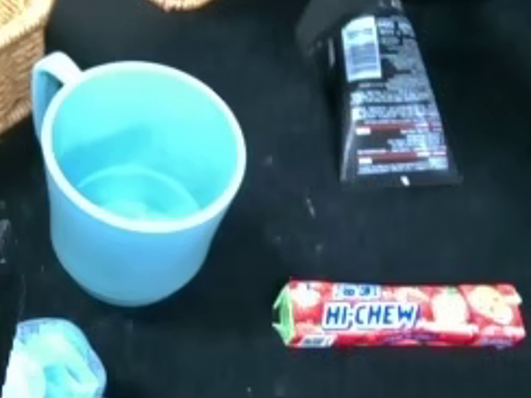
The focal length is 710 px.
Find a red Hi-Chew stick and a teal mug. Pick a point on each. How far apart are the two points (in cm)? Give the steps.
Red Hi-Chew stick: pixel (331, 312), depth: about 34.0 cm
Teal mug: pixel (138, 131), depth: about 31.8 cm
Offset in the image plane: about 12.3 cm
Depth offset = 34.0 - 31.8 = 2.2 cm
Distance = sqrt(offset in the image plane^2 + depth offset^2) = sqrt(12.3^2 + 2.2^2) = 12.5 cm
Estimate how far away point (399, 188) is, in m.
0.406
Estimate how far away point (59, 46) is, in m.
0.401
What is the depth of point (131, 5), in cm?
42.5
